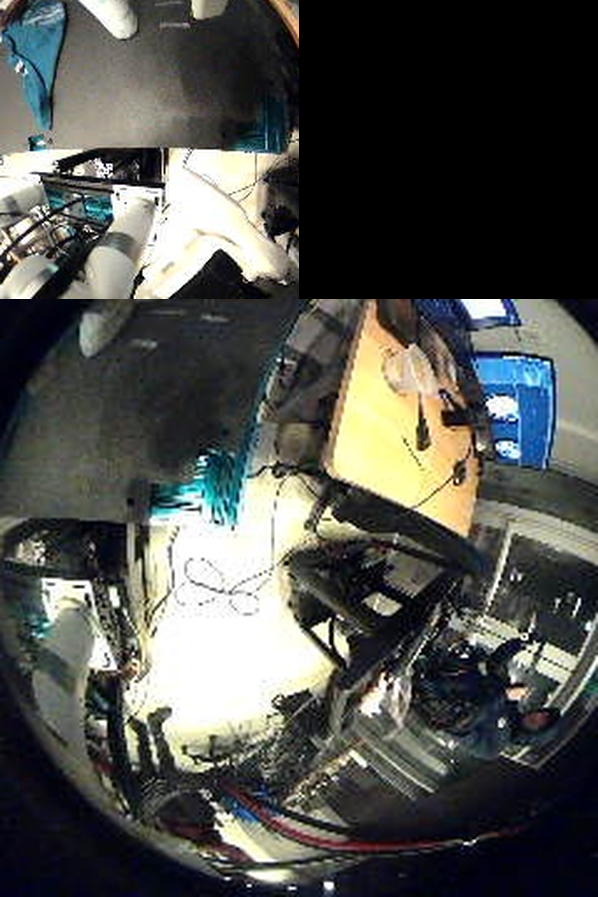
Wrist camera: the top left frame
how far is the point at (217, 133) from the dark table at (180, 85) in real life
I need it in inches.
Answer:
Around 3.6 inches, point to point.
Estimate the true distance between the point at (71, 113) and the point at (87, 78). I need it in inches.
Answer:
About 3.2 inches.
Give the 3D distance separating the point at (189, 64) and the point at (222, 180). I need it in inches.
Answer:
Just about 36.9 inches.
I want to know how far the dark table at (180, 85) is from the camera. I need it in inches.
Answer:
Approximately 7.9 inches.
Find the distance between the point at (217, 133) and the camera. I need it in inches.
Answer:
Approximately 7.8 inches.
